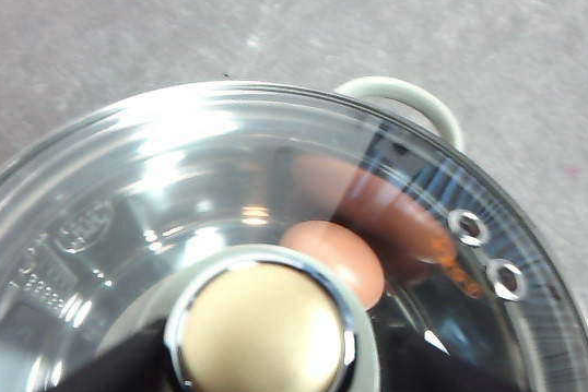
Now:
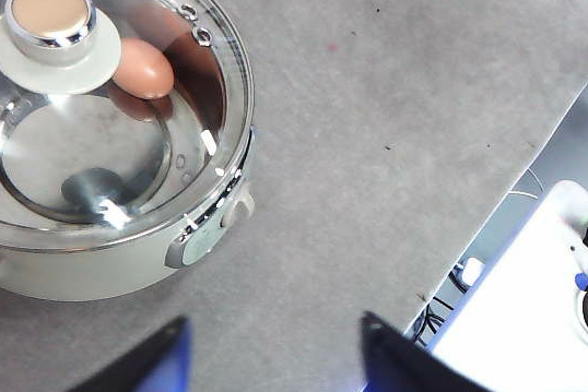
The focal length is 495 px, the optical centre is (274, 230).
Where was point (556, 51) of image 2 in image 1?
out of view
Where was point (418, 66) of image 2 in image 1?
out of view
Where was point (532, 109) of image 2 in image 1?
out of view
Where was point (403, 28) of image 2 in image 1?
out of view
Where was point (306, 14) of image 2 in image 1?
[528, 124]
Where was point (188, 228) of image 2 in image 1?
out of view
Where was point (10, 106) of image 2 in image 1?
hidden
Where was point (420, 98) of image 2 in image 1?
out of view
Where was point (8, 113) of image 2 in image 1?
hidden
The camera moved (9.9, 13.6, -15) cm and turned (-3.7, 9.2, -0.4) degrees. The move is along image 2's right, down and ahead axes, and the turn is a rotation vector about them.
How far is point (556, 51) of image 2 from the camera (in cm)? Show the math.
Same point in image 1: out of view, so can't triangulate
Estimated depth ~ 63.6 cm
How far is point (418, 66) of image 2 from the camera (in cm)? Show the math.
Same point in image 1: out of view, so can't triangulate
Estimated depth ~ 57.5 cm
